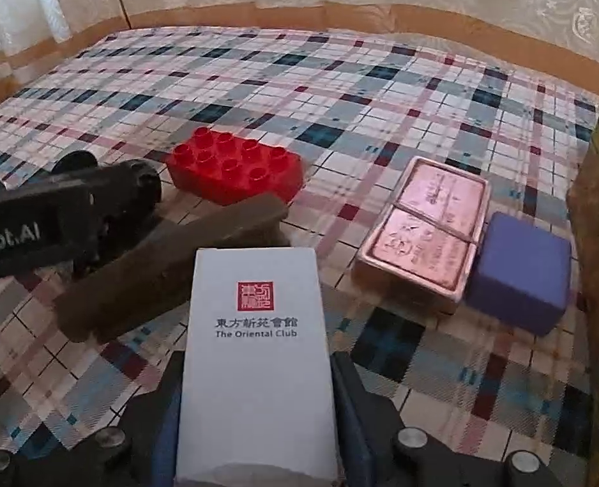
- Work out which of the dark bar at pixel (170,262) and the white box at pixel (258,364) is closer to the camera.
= white box
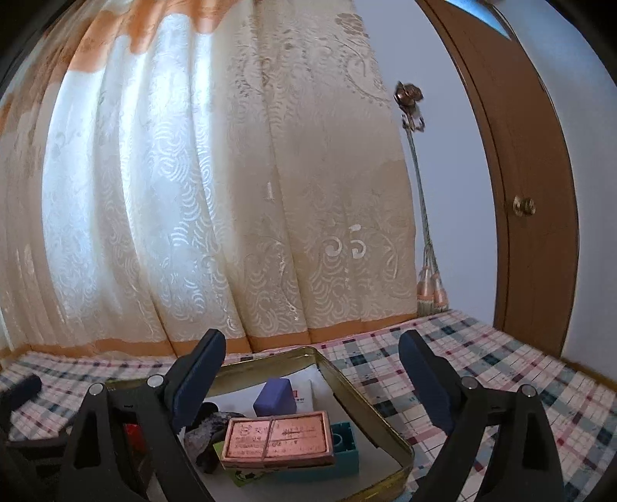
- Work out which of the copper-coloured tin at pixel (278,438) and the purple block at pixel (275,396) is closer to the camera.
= copper-coloured tin
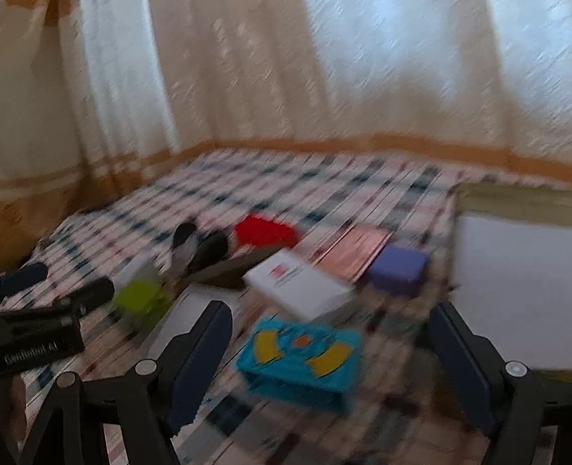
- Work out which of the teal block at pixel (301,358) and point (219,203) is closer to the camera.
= teal block at pixel (301,358)
